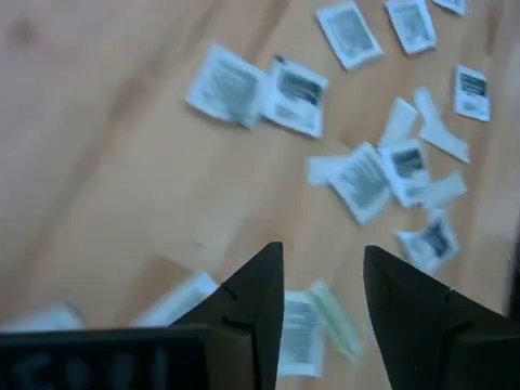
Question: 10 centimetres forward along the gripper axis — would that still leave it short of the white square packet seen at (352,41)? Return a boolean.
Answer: True

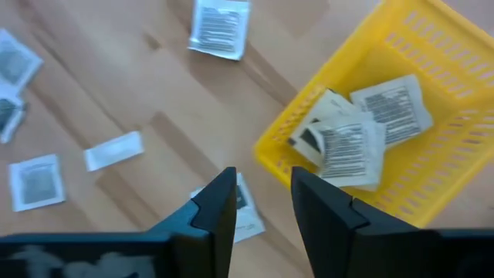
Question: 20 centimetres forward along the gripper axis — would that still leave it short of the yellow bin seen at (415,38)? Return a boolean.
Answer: False

